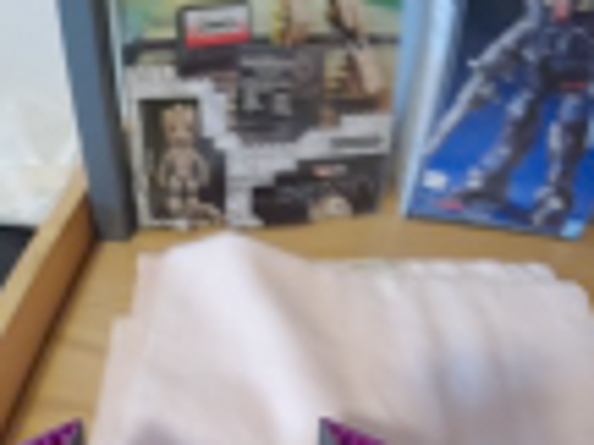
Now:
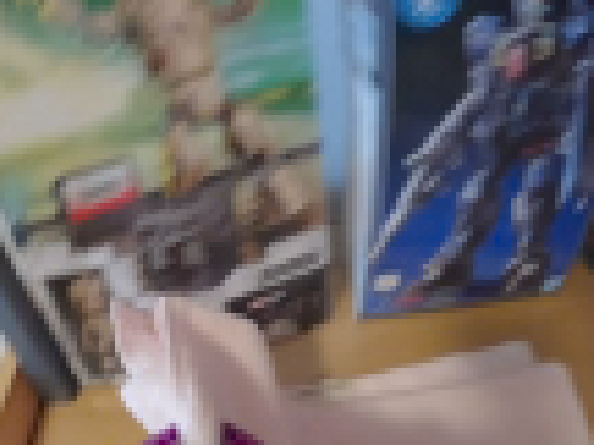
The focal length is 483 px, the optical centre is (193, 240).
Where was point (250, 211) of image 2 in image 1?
[335, 78]
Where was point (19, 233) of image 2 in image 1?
[130, 51]
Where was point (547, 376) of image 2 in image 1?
[572, 295]
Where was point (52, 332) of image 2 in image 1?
[130, 159]
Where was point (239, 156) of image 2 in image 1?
[336, 26]
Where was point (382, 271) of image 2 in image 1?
[432, 168]
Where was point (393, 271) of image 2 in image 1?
[442, 171]
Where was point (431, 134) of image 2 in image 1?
[491, 46]
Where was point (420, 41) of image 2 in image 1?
out of view
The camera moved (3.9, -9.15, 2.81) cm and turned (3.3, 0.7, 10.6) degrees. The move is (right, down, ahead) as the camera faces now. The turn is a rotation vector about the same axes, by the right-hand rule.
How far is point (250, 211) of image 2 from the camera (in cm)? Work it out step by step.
In image 1: (335, 78)
Lens distortion: too large to triangulate
Depth ≈ 28.9 cm
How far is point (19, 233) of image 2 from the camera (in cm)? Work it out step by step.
In image 1: (130, 51)
Lens distortion: too large to triangulate
Depth ≈ 27.3 cm
